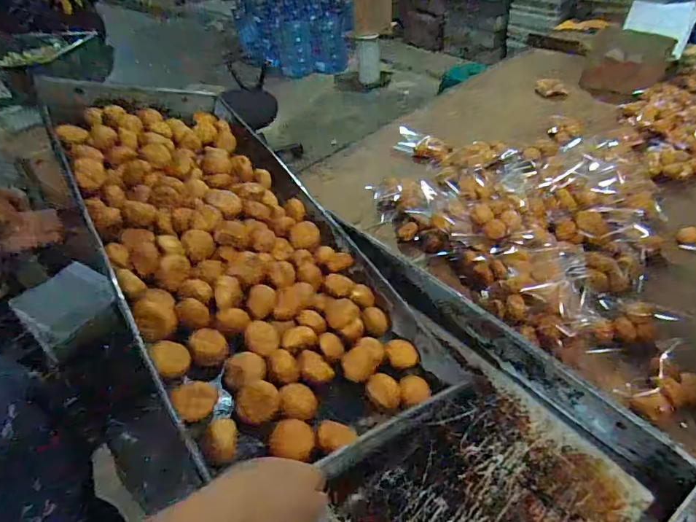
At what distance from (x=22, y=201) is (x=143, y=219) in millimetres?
168

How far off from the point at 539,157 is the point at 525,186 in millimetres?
205

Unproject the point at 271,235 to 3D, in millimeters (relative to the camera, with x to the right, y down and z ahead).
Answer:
(-127, -42, 760)

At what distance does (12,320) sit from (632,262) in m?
1.104

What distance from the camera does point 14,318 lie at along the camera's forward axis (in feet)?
2.210

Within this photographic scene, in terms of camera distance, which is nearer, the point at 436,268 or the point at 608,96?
the point at 436,268

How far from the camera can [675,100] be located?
1322 mm

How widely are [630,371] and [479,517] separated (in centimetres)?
46.0

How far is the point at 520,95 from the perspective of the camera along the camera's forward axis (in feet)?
5.616

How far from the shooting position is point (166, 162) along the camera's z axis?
0.788 metres

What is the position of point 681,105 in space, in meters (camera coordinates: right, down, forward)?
(0.970, -0.453, 1.319)

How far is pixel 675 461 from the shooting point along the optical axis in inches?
21.25

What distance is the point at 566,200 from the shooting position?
103.4 cm

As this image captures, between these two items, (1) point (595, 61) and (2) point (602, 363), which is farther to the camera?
(1) point (595, 61)

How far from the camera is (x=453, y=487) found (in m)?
0.573

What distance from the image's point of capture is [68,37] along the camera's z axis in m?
1.964

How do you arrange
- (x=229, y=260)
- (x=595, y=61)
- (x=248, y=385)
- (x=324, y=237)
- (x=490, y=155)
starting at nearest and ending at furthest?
1. (x=248, y=385)
2. (x=229, y=260)
3. (x=324, y=237)
4. (x=490, y=155)
5. (x=595, y=61)

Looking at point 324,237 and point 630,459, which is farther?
point 324,237

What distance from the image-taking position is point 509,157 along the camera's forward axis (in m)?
1.265

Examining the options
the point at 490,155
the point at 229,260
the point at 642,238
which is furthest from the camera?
the point at 490,155

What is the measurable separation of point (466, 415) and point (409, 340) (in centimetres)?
13.2

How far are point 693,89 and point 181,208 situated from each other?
162.3cm

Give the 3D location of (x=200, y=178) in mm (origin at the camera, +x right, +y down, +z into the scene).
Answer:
(-258, -143, 801)
